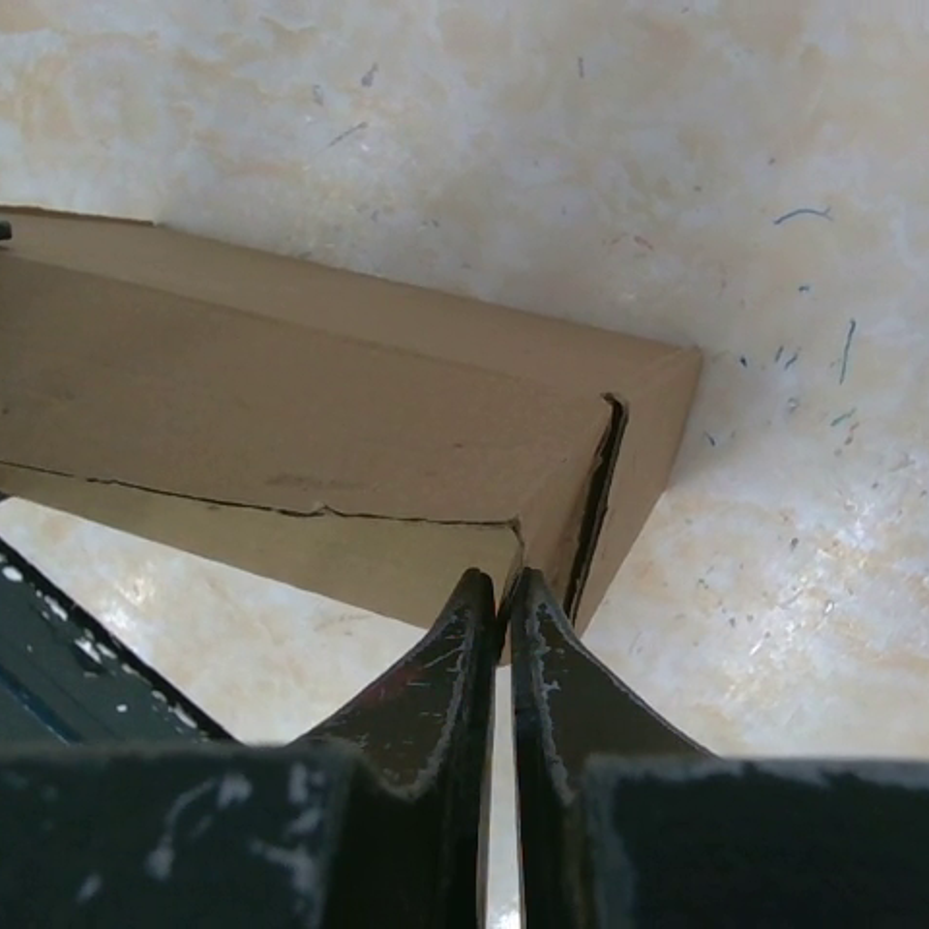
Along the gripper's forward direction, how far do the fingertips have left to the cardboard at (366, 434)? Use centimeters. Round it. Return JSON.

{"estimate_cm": 2}

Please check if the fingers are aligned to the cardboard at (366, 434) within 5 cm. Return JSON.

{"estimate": true}

